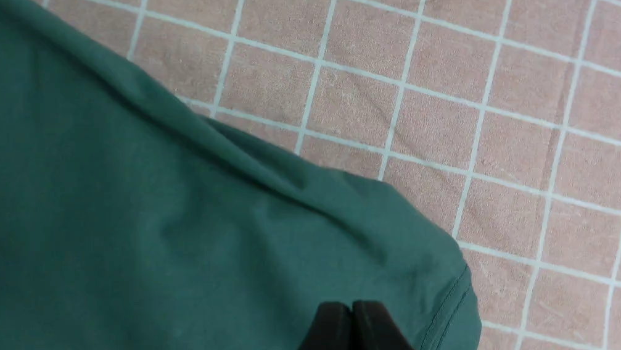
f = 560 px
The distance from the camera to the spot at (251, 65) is 0.297 metres.
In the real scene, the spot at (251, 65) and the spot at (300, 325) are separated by 0.138 metres, point to point.
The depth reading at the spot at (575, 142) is 0.310 metres.
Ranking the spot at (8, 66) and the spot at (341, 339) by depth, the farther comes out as the spot at (8, 66).
